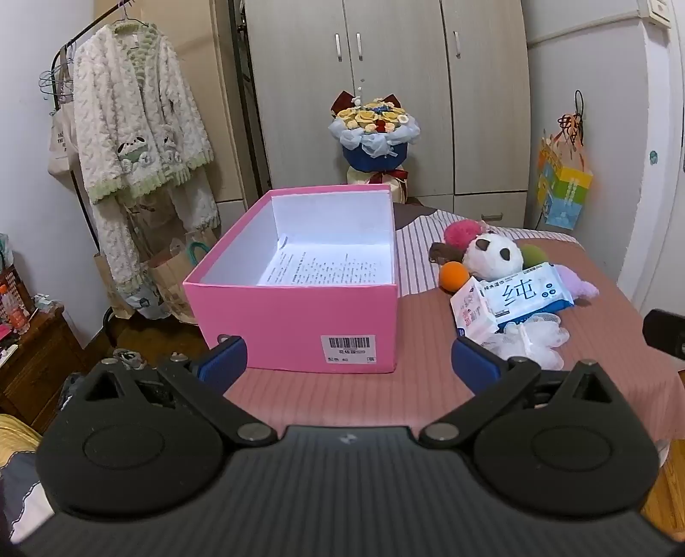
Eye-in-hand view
### camera to the point at (302, 81) distance pls
No need to be exact. Say it as you would aloud.
thirty-nine inches

### camera to the pink box at (299, 316) distance pls
No need to be exact. Say it as you would aloud.
eleven inches

### camera to the point at (431, 55) distance pls
No need to be exact. Say it as you would aloud.
thirty-seven inches

